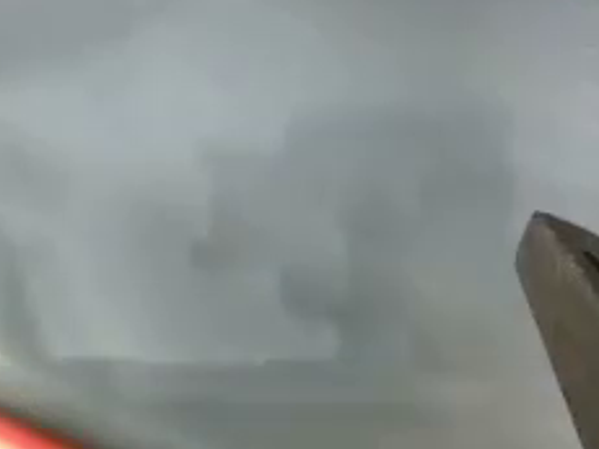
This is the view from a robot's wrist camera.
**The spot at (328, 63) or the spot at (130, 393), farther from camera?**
The spot at (328, 63)

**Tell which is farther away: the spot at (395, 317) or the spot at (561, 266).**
The spot at (395, 317)

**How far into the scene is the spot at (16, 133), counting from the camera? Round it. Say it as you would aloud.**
Eighteen centimetres

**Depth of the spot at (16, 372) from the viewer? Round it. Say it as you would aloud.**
Seventeen centimetres

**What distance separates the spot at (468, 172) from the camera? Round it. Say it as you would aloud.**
Twenty-one centimetres

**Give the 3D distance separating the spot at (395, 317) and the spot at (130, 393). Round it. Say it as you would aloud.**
Six centimetres

